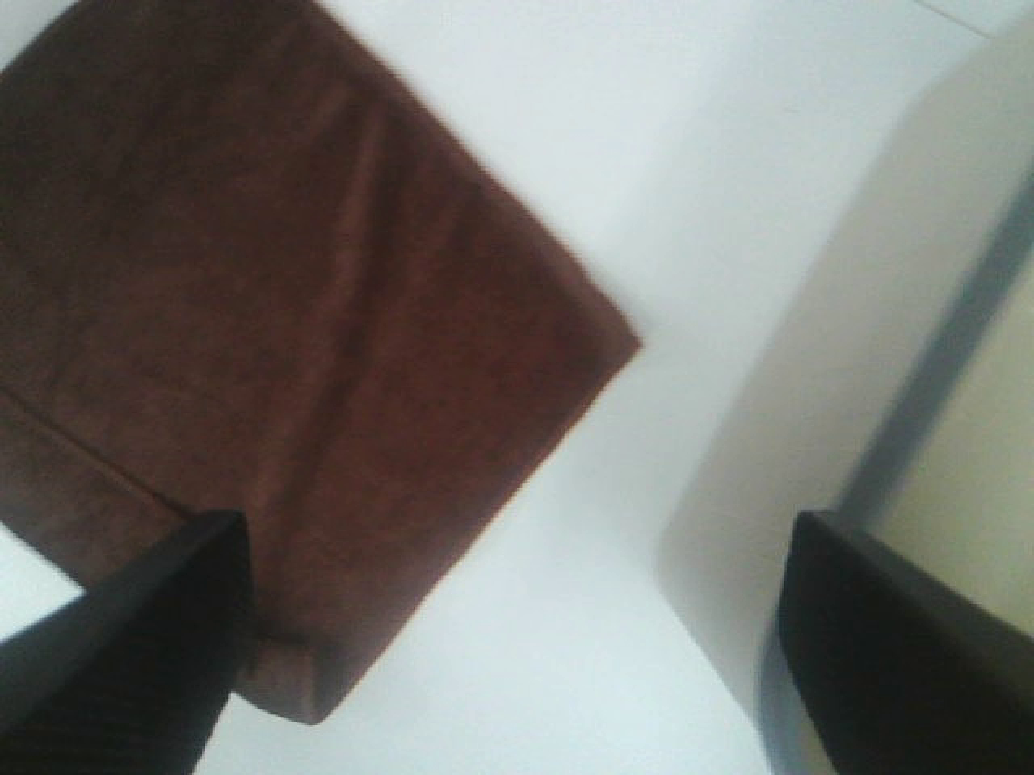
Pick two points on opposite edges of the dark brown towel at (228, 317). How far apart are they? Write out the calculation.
Real size ≈ 26.6 cm
Edge pixels: (37, 545), (412, 100)
Size in the image = √((412 − 37)² + (545 − 100)²) = 582 px
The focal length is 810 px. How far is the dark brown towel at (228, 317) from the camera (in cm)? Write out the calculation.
Distance = focal length × real size / size in the image = 810 × 26.6 / 582 = 37.0 cm
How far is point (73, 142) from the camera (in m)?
0.378
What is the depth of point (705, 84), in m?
0.398
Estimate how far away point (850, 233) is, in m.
0.395
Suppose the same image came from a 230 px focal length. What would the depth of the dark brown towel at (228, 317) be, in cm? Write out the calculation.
Distance = focal length × real size / size in the image = 230 × 26.6 / 582 = 10.5 cm
